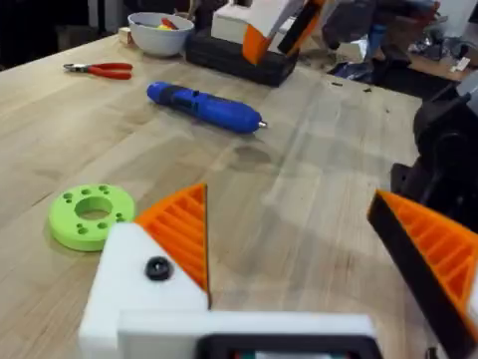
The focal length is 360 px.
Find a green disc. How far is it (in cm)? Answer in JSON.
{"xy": [80, 227], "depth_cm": 35.9}
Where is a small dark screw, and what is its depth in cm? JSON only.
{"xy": [159, 267], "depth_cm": 13.1}
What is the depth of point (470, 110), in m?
0.370
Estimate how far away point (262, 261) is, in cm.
37.9
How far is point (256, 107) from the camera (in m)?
0.695
